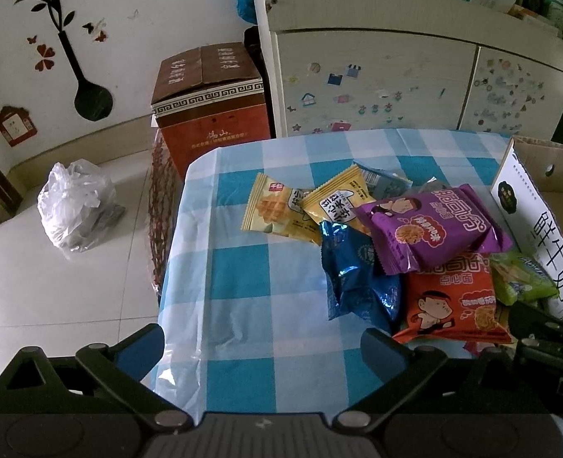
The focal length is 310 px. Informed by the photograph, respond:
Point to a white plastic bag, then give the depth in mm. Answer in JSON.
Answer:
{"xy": [77, 208], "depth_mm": 602}

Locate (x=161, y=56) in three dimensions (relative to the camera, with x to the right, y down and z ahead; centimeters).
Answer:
(-30.6, -46.7, 68.9)

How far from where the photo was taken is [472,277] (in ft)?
0.677

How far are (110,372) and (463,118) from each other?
1.624 feet

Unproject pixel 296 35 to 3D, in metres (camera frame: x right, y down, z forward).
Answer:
(0.019, -0.213, 0.293)

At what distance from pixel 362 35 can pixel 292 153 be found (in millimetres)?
171

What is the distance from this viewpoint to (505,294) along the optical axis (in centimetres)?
19.8

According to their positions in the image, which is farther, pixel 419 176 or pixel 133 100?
pixel 133 100

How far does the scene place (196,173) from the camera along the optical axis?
37.7 centimetres

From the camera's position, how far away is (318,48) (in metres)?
0.307

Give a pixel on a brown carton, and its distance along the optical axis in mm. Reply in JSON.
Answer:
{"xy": [210, 112], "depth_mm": 536}

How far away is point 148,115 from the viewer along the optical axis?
819mm

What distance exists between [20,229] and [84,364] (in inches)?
41.46

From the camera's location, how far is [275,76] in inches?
13.77

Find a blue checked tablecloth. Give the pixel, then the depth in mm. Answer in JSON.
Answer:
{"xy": [239, 296], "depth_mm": 264}

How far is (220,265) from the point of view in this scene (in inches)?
11.25

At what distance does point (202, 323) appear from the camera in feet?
0.811

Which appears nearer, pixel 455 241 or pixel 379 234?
pixel 455 241

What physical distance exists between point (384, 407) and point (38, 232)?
1.017 m

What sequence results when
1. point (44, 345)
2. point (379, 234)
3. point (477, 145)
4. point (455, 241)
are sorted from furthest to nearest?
point (44, 345)
point (477, 145)
point (379, 234)
point (455, 241)
